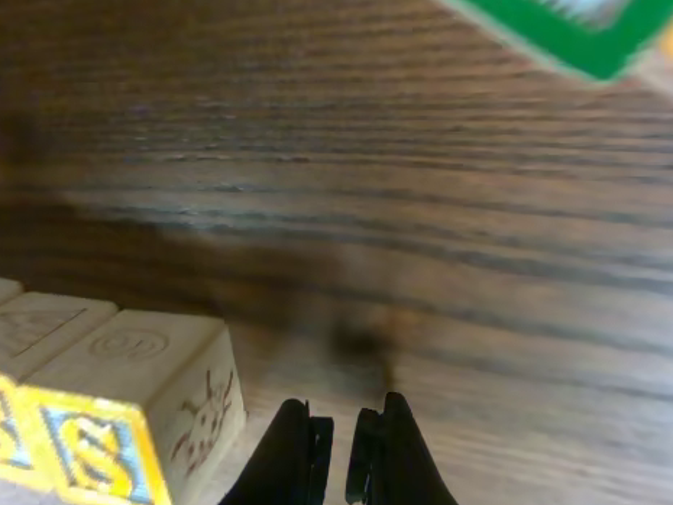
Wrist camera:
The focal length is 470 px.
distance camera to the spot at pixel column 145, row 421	79 millimeters.
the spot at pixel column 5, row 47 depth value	93 millimeters.
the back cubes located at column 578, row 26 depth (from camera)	41 millimeters.
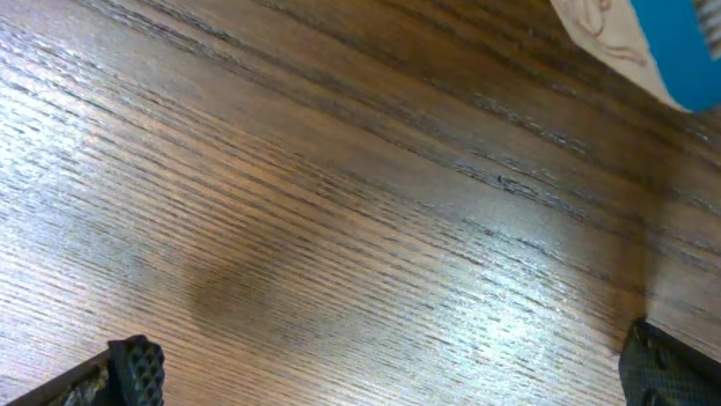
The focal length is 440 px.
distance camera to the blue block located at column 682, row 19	35 millimeters.
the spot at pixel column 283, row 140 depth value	78 millimeters.
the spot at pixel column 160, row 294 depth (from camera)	101 millimeters.
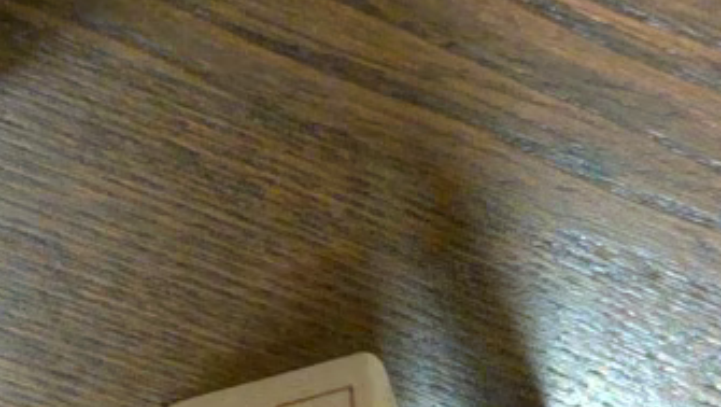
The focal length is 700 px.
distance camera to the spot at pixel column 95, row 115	78 millimeters.
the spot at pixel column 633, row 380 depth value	95 millimeters.
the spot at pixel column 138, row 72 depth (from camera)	77 millimeters.
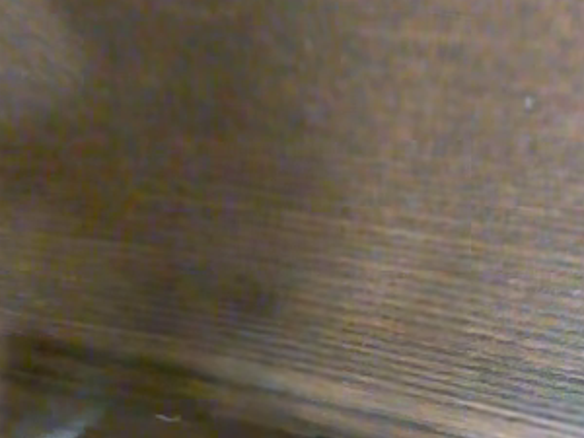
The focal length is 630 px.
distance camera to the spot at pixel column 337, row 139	123 millimeters.
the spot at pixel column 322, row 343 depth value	125 millimeters.
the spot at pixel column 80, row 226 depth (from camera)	136 millimeters.
